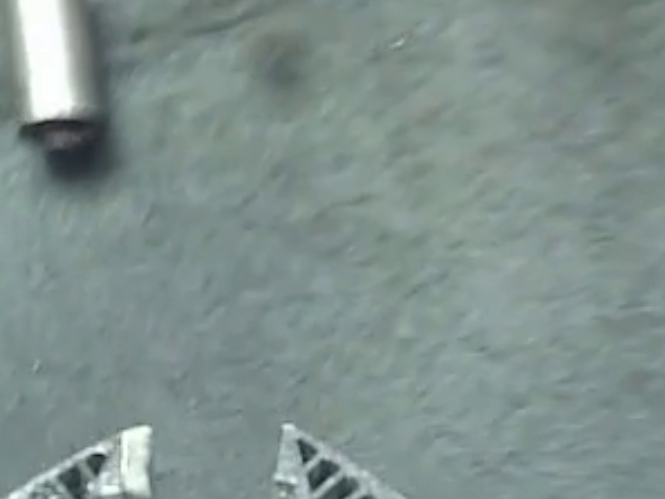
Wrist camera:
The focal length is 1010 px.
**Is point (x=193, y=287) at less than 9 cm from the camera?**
No

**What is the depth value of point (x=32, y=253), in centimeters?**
20 cm

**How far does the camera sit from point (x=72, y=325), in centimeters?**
19 cm

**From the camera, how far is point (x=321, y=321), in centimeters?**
19 cm

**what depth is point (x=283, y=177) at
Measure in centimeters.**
19 cm

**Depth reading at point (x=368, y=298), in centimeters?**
19 cm

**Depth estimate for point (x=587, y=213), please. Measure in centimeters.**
19 cm

